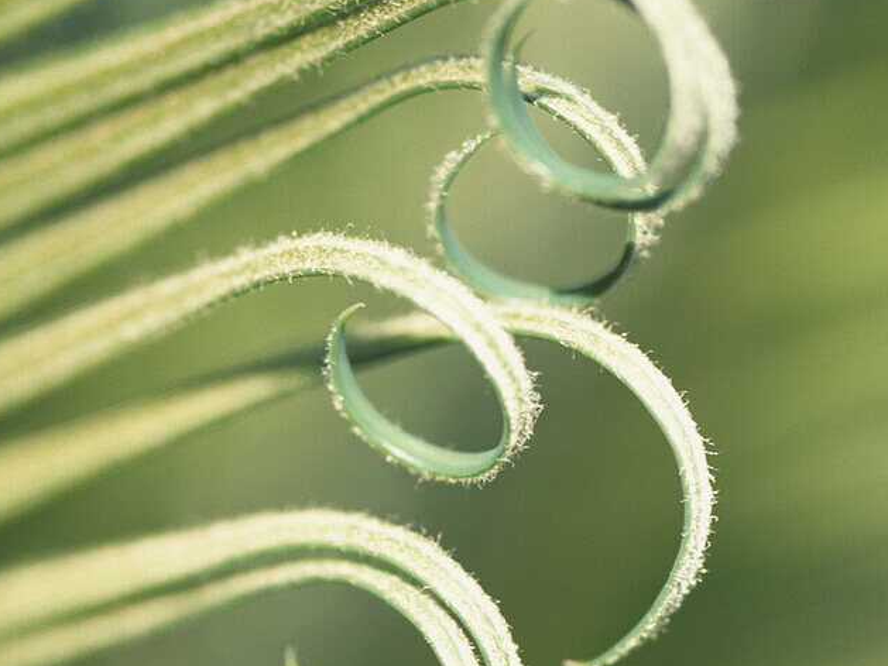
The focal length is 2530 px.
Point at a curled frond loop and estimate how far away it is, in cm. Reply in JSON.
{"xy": [668, 424], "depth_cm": 12.9}
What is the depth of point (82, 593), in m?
0.153
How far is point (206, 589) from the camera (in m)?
0.152
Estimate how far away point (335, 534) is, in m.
0.138
